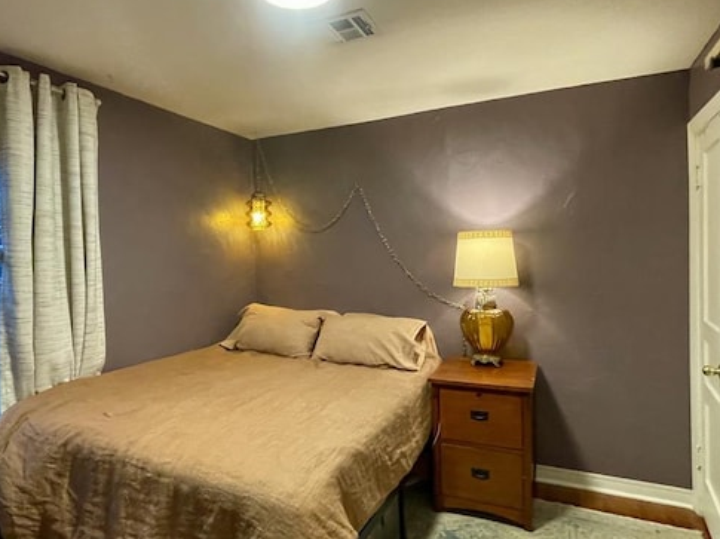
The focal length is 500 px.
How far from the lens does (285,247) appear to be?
3.59 meters

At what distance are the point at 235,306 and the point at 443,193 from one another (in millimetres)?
1634

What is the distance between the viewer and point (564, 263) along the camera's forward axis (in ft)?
9.35

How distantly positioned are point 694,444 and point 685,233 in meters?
1.07

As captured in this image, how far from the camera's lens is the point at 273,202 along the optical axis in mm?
3611

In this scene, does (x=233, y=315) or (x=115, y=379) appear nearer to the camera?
(x=115, y=379)

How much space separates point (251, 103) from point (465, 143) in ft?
4.25

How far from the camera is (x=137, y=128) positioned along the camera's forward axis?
2737 mm

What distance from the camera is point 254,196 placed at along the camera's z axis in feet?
11.7

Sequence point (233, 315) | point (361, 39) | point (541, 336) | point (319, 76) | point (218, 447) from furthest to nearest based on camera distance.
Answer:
point (233, 315), point (541, 336), point (319, 76), point (361, 39), point (218, 447)

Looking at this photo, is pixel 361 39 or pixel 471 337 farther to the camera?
pixel 471 337

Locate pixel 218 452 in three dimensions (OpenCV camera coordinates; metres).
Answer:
(-0.46, 0.59, 1.57)

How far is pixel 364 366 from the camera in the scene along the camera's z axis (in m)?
2.73

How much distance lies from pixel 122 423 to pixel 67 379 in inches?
27.6

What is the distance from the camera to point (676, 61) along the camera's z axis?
8.12 ft

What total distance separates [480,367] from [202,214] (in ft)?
6.47

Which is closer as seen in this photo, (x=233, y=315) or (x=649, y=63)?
(x=649, y=63)

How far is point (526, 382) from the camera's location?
8.13 feet

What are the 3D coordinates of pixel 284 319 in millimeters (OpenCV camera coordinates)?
(-481, 317, 3093)

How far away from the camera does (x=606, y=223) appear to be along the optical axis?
276cm

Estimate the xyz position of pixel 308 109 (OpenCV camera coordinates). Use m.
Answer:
(-0.32, -0.97, 3.00)

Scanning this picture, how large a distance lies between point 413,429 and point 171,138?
219cm

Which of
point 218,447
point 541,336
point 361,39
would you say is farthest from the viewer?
point 541,336
